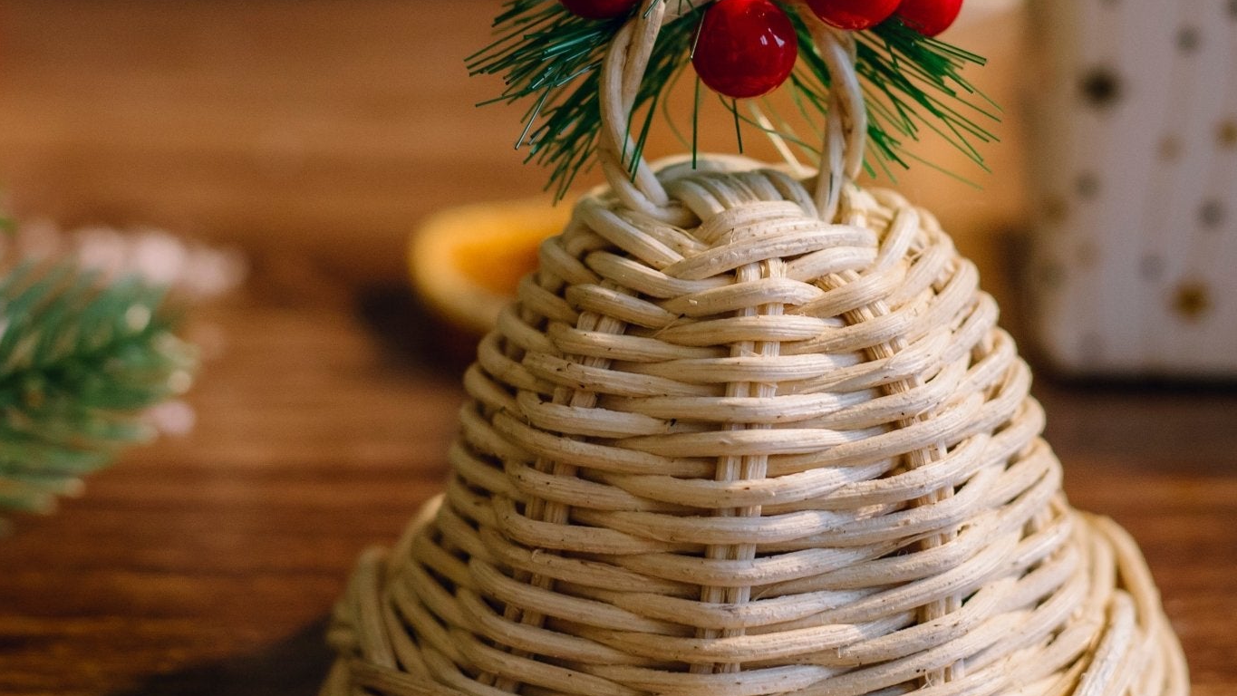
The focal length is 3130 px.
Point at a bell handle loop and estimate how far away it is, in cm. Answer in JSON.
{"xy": [692, 0], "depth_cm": 36.8}
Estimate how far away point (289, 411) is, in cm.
48.8
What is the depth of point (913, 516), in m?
0.364
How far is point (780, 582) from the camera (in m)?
0.361
